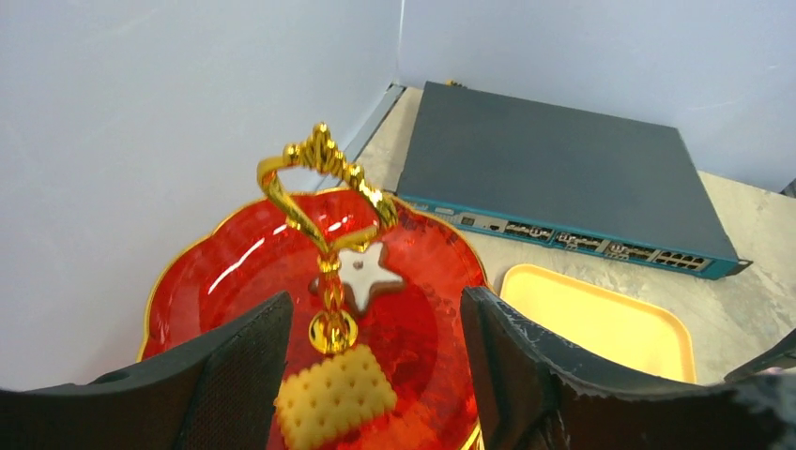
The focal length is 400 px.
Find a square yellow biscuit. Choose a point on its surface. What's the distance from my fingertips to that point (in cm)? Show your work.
Where the fingertips would meet: pixel (382, 297), depth ≈ 14.8 cm
Square yellow biscuit: pixel (338, 394), depth ≈ 16.9 cm
Ahead = object depth - fingertip depth = 16.9 - 14.8 = 2.1 cm
Right of the fingertips ≈ -2.0 cm
Down from the fingertips ≈ 4.4 cm
Straight-line distance = √(ahead² + right² + down²) = √(2.1² + (-2.0)² + 4.4²) = 5.3 cm
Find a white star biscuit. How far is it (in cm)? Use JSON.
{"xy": [369, 280], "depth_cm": 20.8}
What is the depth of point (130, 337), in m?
0.331
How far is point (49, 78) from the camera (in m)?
0.222
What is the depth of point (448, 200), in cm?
51.8
